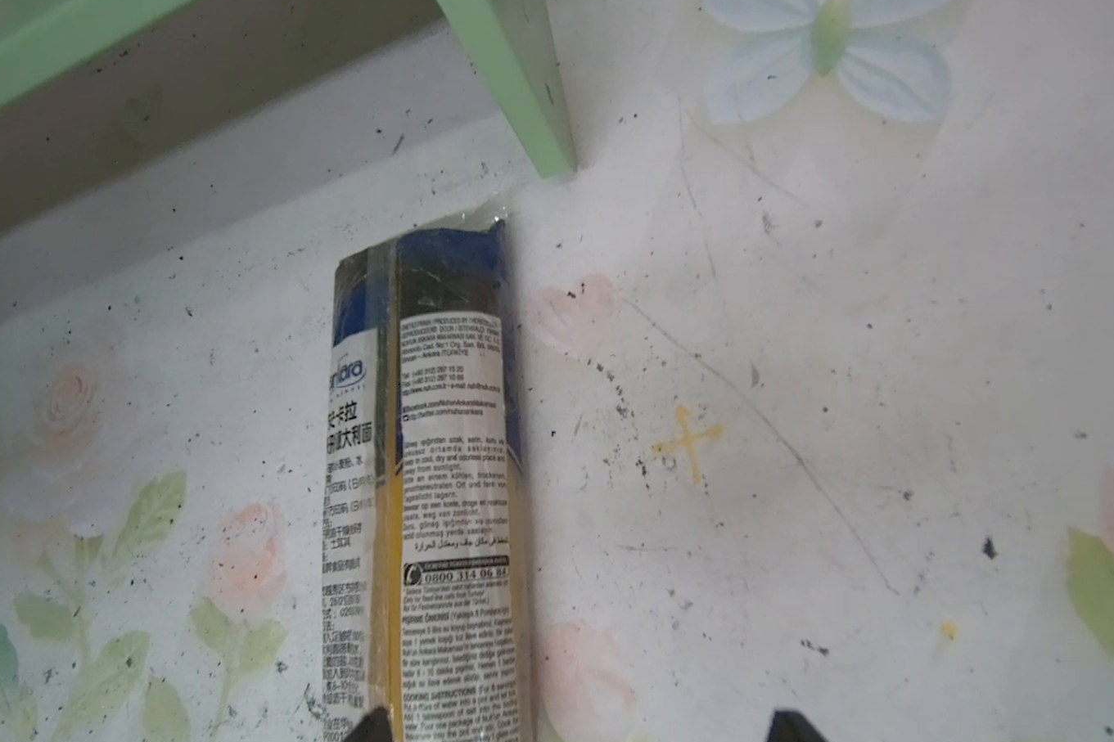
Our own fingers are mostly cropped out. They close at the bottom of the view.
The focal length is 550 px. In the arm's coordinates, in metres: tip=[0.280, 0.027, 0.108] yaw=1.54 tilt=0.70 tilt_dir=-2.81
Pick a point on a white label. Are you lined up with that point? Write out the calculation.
White label: pixel (457, 603)
Going straight down, the gripper lands at: (670, 638)
Offset right in the image ≈ -0.063 m
Offset up in the image ≈ 0.011 m
Image right, in the arm's axes = (cos(yaw), sin(yaw)) = (cos(1.54), sin(1.54)) = (0.031, 1.000)
Image up, in the arm's axes = (-sin(yaw), cos(yaw)) = (-1.000, 0.031)
Move = offset right × image right + offset up × image up = -0.063 × (0.031, 1.000) + 0.011 × (-1.000, 0.031) = (-0.013, -0.063) m
New position = tip + move = (0.280, 0.027) + (-0.013, -0.063) = (0.267, -0.036) m
Distance to move = √((-0.013)² + (-0.063)²) = 0.064 m
Lined up (within 0.02 m)? 0.064 ≥ 0.02, so no
